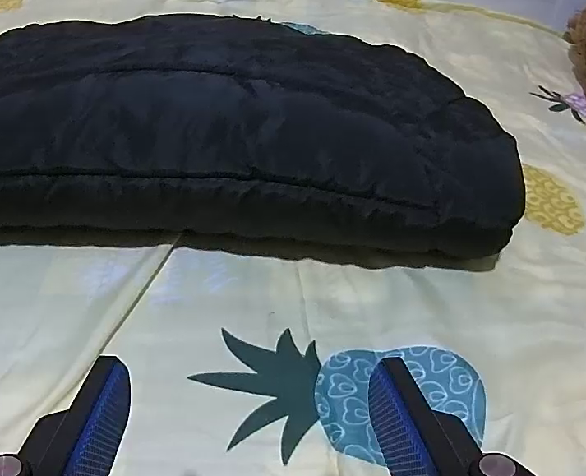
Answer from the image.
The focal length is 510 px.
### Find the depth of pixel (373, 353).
0.315m

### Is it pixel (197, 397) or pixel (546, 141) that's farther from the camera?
pixel (546, 141)

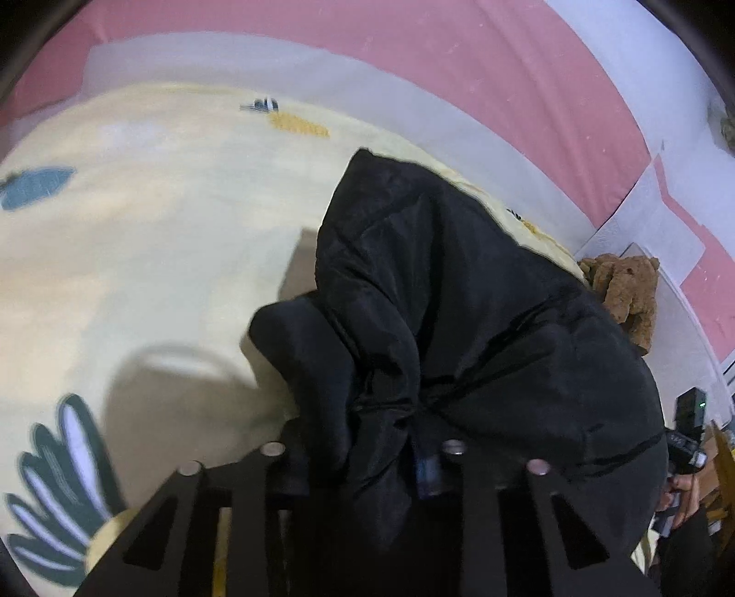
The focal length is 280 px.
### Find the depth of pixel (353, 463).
0.089m

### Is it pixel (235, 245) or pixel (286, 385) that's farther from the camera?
pixel (235, 245)

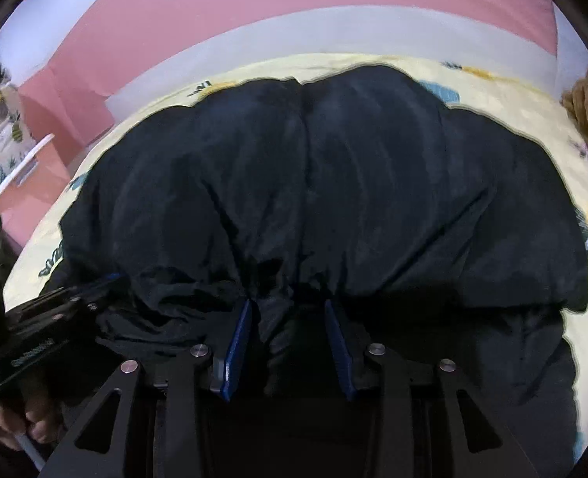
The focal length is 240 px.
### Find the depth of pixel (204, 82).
0.587m

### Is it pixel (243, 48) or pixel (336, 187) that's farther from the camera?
pixel (243, 48)

